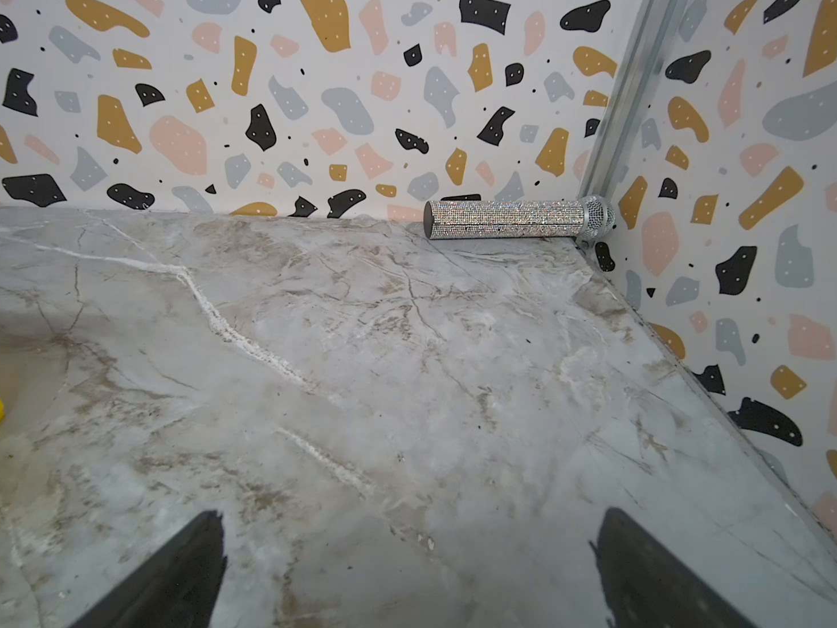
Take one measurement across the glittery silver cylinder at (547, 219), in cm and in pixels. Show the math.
Physical span ≈ 22.6 cm
Endpoints: (423, 219), (615, 219)
Span in pixels = 615 − 423 = 192 px
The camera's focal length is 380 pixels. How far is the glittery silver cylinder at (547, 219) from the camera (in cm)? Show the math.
Distance = focal length × physical span ÷ span in pixels = 380 × 22.6 ÷ 192 = 44.7 cm
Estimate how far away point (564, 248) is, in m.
0.438
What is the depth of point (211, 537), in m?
0.088
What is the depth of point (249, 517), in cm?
18.9
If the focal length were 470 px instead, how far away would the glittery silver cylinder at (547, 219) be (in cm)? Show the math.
Distance = focal length × physical span ÷ span in pixels = 470 × 22.6 ÷ 192 = 55.3 cm
